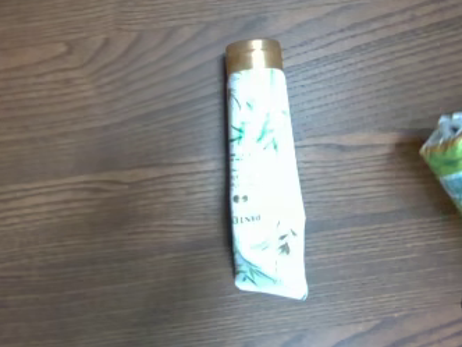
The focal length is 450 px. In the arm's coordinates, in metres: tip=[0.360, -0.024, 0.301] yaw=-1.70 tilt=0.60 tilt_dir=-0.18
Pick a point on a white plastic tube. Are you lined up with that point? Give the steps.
White plastic tube: at (265, 184)
Going straight down, the gripper lands at: (206, 203)
Offset right in the picture ≈ 0.046 m
Offset up in the picture ≈ 0.017 m
Picture right, in the arm's axes = (cos(yaw), sin(yaw)) = (cos(-1.70), sin(-1.70)) = (-0.129, -0.992)
Picture up, in the arm's axes = (-sin(yaw), cos(yaw)) = (0.992, -0.129)
Move = offset right × picture right + offset up × picture up = 0.046 × (-0.129, -0.992) + 0.017 × (0.992, -0.129) = (0.011, -0.048) m
Target = tip + move = (0.360, -0.024) + (0.011, -0.048) = (0.371, -0.072) m
Length of the move = √(0.011² + (-0.048)²) = 0.049 m
Lined up (within 0.02 m)? 0.049 ≥ 0.02, so no
